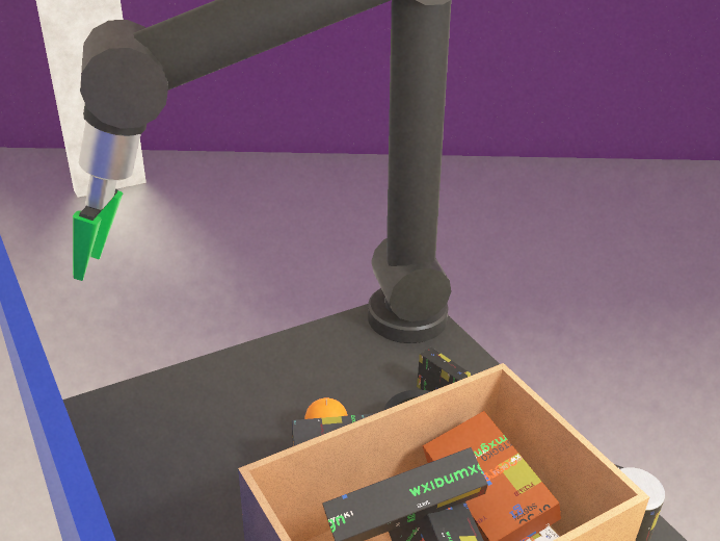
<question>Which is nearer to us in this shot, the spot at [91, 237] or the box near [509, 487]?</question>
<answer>The box near [509, 487]</answer>
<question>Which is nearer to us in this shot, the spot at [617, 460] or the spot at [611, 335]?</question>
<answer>The spot at [617, 460]</answer>
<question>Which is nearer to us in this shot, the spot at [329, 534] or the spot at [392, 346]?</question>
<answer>The spot at [329, 534]</answer>
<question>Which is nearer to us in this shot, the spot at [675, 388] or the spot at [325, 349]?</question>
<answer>The spot at [325, 349]</answer>
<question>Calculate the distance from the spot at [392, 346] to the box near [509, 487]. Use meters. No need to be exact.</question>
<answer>0.4 metres</answer>
